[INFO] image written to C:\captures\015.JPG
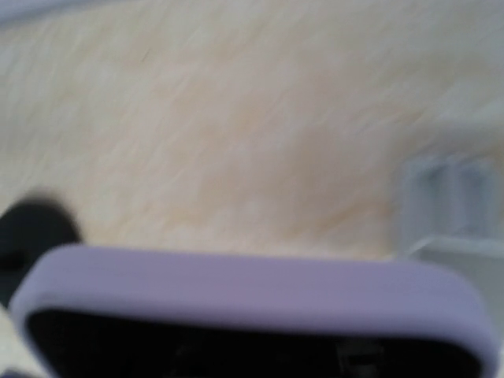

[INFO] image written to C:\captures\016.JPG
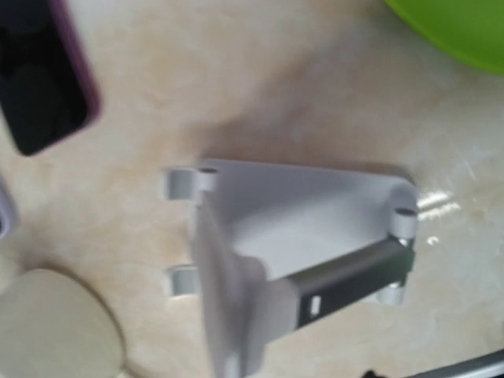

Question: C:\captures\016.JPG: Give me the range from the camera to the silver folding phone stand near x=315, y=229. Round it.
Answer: Roughly 20 cm.

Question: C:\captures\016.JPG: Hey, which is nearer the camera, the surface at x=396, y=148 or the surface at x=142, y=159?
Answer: The surface at x=396, y=148 is the nearer one.

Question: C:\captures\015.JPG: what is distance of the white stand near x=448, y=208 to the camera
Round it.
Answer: Maybe 25 cm.

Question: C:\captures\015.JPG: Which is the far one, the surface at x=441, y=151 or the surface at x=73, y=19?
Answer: Farther: the surface at x=73, y=19

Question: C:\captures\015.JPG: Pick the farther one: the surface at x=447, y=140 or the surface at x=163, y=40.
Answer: My answer is the surface at x=163, y=40.

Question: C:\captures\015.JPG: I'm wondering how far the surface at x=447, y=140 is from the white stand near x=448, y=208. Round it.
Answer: That's roughly 5 cm.

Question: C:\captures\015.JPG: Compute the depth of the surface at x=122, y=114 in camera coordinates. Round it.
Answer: Roughly 33 cm from the viewpoint.

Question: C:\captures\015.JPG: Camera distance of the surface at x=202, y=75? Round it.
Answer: Roughly 32 cm.

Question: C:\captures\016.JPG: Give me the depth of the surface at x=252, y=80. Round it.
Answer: Its depth is about 18 cm.

